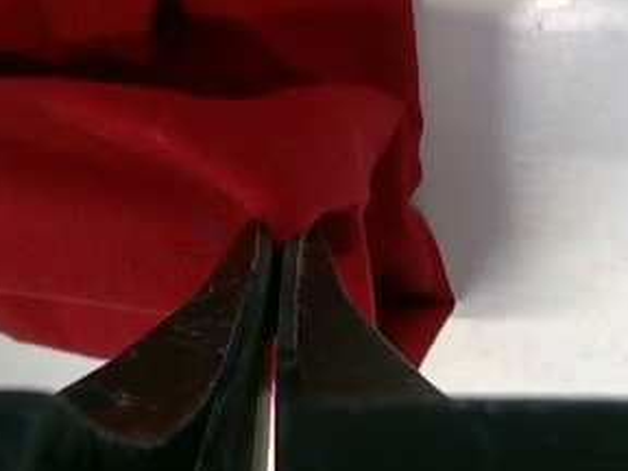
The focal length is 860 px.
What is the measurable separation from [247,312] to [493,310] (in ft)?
0.48

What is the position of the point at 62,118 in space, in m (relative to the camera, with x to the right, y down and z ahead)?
(-0.060, -0.028, 0.204)

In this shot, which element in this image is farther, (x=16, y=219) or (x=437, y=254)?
(x=437, y=254)

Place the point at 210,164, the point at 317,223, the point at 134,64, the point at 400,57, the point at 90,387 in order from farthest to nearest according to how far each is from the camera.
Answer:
the point at 134,64
the point at 400,57
the point at 210,164
the point at 317,223
the point at 90,387

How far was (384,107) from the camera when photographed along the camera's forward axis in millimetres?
191

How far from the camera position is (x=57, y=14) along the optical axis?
8.77 inches

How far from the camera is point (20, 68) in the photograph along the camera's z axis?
0.24m

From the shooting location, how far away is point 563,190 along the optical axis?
204 mm

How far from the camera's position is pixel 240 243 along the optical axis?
129 mm

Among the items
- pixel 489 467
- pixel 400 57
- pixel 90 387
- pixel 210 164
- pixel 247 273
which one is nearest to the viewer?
pixel 489 467

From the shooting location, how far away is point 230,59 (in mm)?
212

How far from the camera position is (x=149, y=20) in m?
0.21

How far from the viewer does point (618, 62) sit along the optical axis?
0.18 meters

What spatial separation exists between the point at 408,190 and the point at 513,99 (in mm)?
36

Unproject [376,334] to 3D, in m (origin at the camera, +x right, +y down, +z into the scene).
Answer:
(0.007, 0.011, 0.095)

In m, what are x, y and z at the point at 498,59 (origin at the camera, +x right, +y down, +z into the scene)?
(0.041, -0.040, 0.190)

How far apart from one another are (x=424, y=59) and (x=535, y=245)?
0.184 feet

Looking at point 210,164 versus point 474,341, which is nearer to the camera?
point 210,164

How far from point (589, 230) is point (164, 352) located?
14.4 cm

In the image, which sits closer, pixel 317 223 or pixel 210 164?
pixel 317 223

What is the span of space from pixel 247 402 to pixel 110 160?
135 mm

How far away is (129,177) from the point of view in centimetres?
19.6
